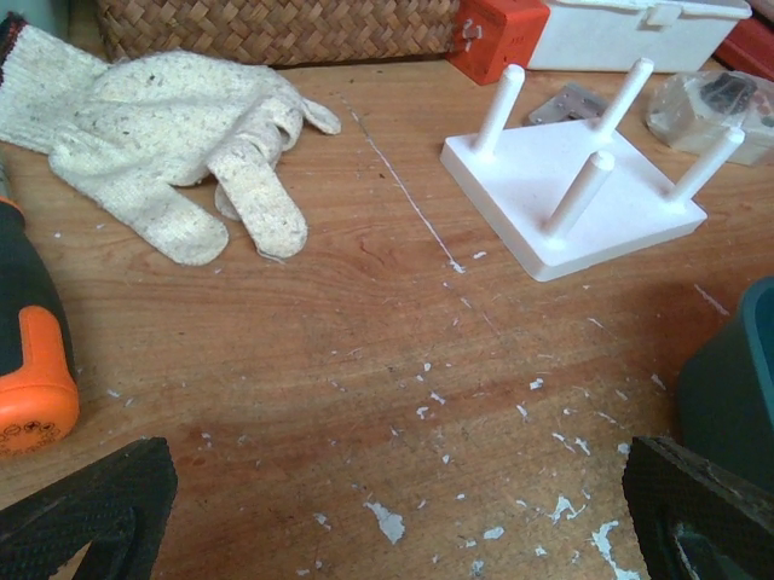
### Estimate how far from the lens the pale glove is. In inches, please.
approx. 10.0 in

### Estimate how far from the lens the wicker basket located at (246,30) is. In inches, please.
approx. 12.3 in

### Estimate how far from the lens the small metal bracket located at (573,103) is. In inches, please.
approx. 15.7 in

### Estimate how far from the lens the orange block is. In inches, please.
approx. 14.6 in

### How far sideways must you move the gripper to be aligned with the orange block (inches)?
3.1 in to the right

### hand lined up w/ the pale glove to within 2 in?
no

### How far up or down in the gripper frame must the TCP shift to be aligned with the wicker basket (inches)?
3.8 in up

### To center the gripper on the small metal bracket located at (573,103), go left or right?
right

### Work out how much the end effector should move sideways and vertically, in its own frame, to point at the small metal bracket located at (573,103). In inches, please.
5.8 in to the right, then 1.9 in up

